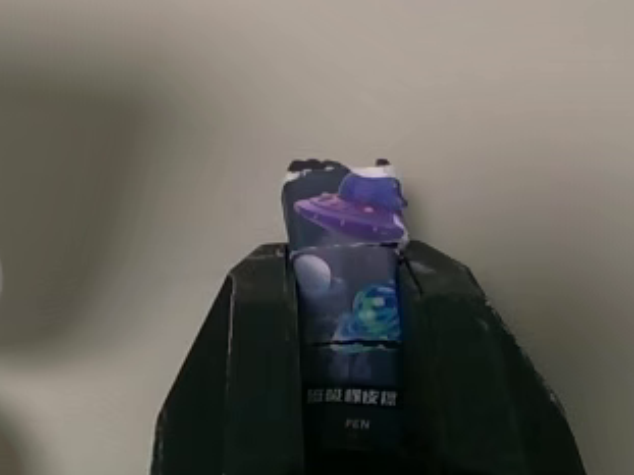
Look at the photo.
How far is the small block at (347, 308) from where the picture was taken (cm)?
10.2 cm
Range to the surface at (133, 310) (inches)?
4.5 in
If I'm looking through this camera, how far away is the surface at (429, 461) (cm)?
8.4 cm
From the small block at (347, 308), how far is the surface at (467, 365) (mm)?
19 mm
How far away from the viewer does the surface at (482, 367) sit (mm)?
88 mm
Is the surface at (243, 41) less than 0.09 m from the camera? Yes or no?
no
